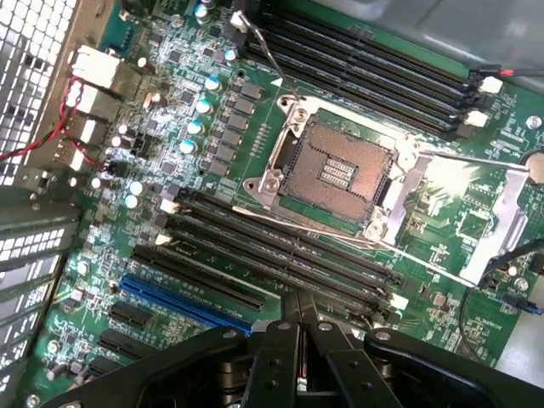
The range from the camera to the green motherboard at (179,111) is 21 cm.
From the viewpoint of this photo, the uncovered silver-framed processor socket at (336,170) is 21 cm away.
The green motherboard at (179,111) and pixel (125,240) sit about 9 cm from each other.
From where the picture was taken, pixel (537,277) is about 21 cm away.
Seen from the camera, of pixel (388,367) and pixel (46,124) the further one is pixel (46,124).
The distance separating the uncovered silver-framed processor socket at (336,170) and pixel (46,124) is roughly 17 cm.
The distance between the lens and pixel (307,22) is 20 cm.
